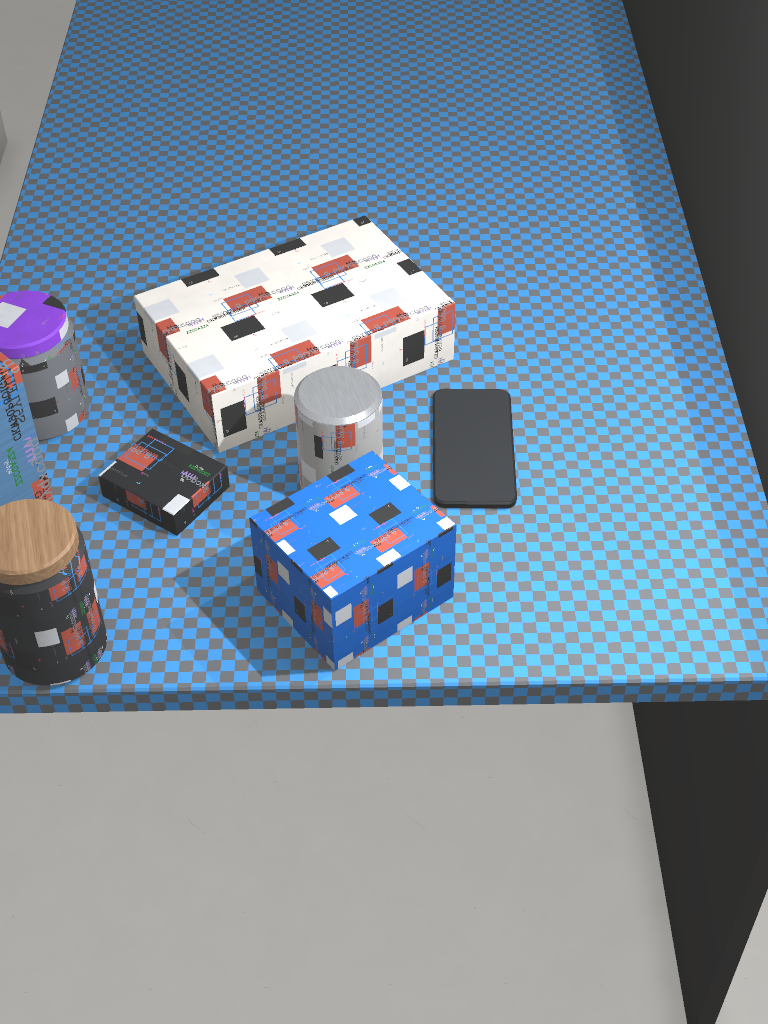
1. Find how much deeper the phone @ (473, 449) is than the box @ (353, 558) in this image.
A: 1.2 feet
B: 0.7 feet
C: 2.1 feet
B
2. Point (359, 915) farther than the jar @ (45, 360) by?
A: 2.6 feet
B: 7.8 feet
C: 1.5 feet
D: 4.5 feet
C
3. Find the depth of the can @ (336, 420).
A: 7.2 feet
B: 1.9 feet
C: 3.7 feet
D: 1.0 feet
C
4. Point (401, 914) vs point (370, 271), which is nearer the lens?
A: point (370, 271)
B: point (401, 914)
A
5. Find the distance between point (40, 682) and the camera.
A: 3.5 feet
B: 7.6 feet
A
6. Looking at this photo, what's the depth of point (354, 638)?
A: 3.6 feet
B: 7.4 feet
A
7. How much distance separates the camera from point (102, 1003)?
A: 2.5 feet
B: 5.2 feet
B
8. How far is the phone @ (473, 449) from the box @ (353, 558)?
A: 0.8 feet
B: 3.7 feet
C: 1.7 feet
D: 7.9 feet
A
